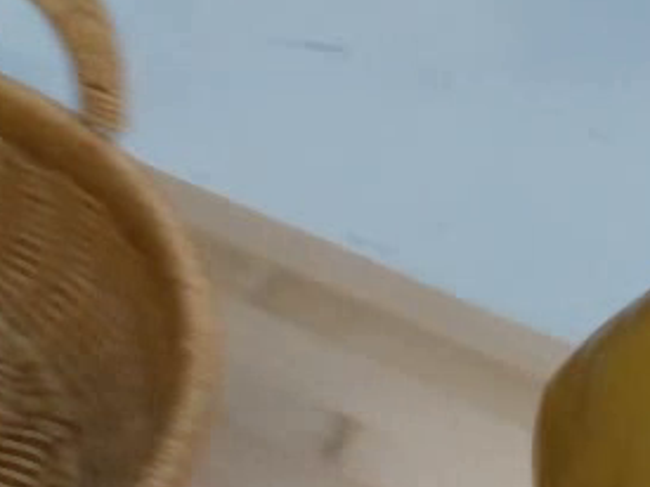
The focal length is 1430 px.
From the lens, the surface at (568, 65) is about 655 mm away.
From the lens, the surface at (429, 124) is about 624 mm away.
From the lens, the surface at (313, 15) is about 671 mm away.
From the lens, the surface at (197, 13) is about 670 mm away.
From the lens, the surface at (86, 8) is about 467 mm away.
